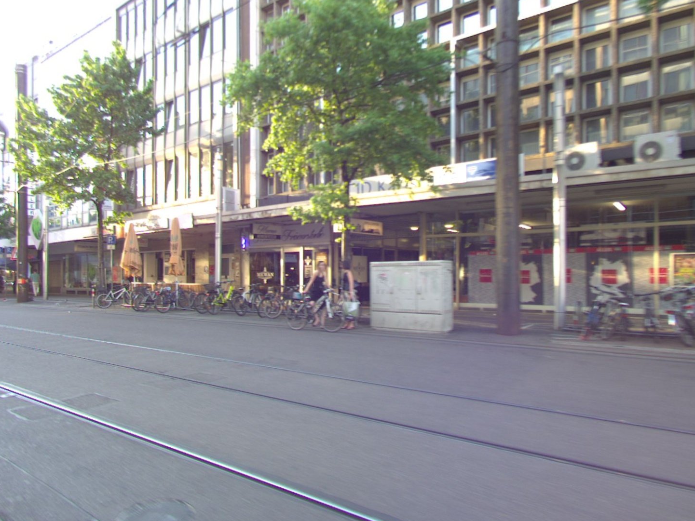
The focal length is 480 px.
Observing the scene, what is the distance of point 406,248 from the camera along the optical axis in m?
23.7

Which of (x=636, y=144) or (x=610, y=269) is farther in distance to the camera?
(x=610, y=269)

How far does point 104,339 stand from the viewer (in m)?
11.7

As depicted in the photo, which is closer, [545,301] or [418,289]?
[418,289]

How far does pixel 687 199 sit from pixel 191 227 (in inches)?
692

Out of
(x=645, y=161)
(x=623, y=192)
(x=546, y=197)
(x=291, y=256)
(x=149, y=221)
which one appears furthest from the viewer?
(x=149, y=221)

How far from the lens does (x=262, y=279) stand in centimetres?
2144

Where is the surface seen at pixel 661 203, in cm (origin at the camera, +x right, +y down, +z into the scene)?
(979, -172, 1510)

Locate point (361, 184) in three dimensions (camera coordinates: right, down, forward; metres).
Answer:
(0.46, -2.52, 16.44)

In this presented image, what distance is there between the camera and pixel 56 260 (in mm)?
34457

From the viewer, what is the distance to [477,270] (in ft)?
52.0

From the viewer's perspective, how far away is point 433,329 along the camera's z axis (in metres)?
11.0

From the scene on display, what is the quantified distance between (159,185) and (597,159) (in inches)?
887

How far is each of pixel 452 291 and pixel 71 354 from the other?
8.19 metres

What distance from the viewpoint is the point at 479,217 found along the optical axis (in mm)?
18141

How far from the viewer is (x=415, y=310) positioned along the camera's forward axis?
11.3 meters

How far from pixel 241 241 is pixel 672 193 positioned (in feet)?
53.7

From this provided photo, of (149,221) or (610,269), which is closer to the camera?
(610,269)

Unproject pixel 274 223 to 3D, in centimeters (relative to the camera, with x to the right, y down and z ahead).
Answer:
(-299, -146, 1959)

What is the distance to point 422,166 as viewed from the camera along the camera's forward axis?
14223mm

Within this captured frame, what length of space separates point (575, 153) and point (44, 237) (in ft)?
96.0

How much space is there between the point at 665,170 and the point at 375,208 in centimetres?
781

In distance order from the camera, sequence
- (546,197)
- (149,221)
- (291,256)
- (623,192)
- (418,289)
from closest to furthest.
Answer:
1. (418,289)
2. (623,192)
3. (546,197)
4. (291,256)
5. (149,221)
